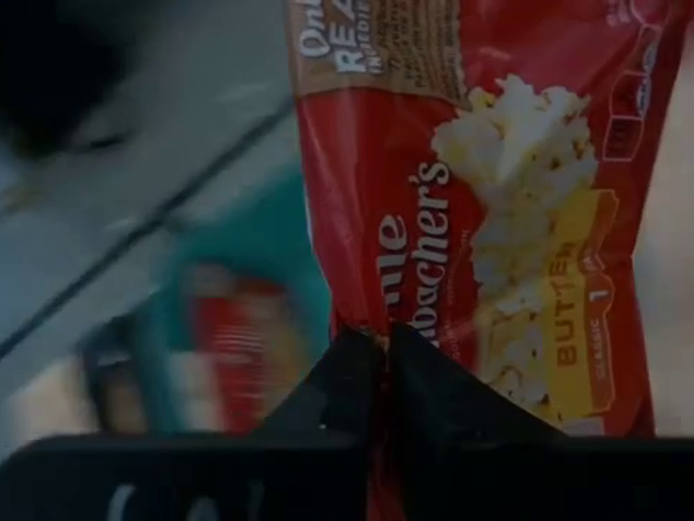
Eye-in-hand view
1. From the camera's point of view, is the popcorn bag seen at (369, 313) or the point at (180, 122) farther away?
point at (180, 122)
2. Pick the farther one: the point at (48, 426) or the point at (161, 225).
point at (161, 225)
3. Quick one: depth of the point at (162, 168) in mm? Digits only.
1752
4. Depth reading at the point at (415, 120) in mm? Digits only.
109
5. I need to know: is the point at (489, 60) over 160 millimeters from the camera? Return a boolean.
False
